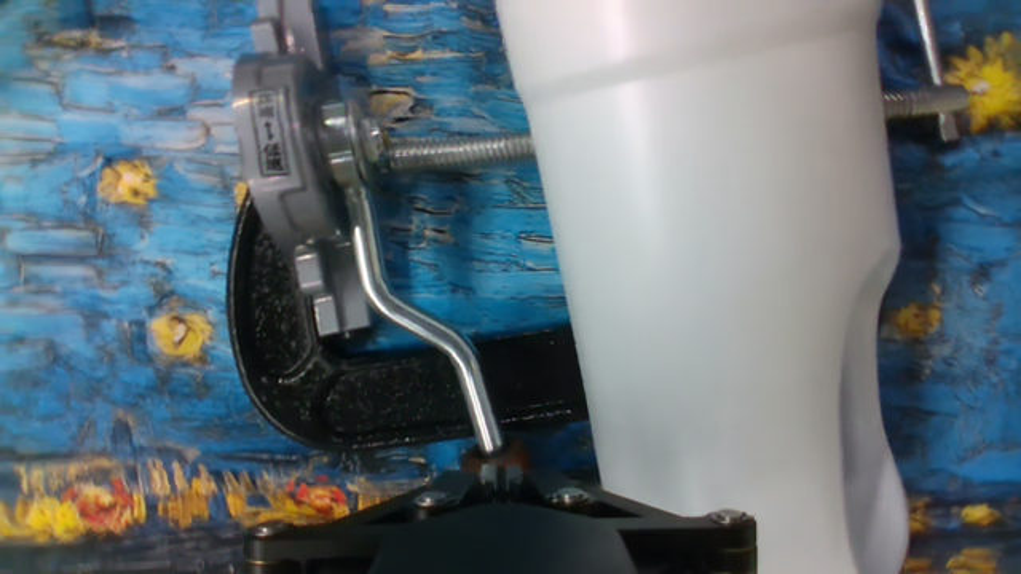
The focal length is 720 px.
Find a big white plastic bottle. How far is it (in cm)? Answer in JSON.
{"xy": [704, 104], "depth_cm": 22.0}
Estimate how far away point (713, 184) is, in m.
0.226
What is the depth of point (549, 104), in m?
0.239
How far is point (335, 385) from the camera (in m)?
0.325
